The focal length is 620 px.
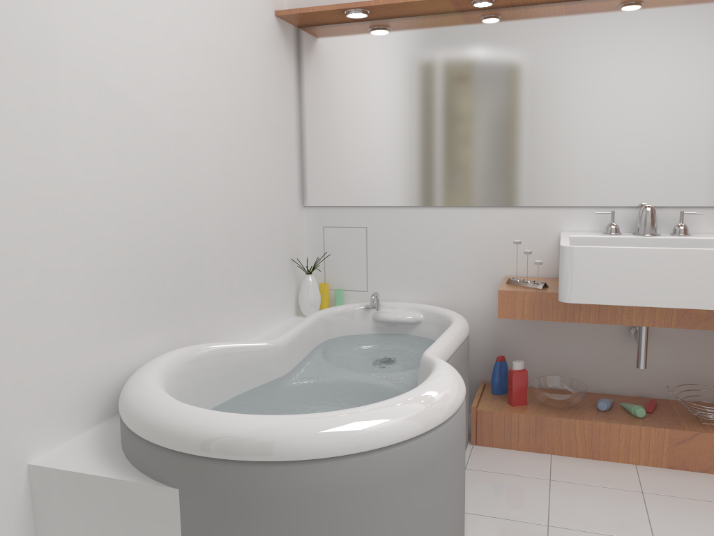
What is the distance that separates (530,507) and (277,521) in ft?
3.97

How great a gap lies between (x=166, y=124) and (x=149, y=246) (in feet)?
1.38

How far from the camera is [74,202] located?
5.61 feet

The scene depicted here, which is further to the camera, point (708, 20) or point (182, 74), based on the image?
point (708, 20)

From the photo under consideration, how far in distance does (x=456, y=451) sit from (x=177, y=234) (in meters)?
1.20

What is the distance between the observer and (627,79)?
8.72 feet

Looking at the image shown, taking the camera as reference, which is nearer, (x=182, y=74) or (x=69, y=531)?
(x=69, y=531)

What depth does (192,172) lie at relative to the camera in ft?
7.37

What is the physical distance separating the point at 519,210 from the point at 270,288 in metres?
1.22

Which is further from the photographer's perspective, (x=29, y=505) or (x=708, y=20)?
(x=708, y=20)

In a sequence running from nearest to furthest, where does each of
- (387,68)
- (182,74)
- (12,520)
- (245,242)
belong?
1. (12,520)
2. (182,74)
3. (245,242)
4. (387,68)

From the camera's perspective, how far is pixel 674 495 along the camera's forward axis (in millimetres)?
2312

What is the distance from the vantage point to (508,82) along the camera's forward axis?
9.23 feet

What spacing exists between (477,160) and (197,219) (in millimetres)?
1352

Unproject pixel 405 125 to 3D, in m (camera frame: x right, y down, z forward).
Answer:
(0.23, -0.69, 2.99)

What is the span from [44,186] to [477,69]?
197 centimetres

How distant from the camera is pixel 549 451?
8.71 feet

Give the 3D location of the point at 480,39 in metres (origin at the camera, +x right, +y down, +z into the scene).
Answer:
(0.56, -1.04, 2.82)

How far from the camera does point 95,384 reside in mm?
1809

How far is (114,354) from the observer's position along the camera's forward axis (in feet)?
6.18

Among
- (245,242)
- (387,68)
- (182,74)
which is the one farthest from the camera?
(387,68)

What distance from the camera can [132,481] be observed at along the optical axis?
1487 mm

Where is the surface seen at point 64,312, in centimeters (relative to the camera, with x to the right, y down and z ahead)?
(-80, 12, 169)
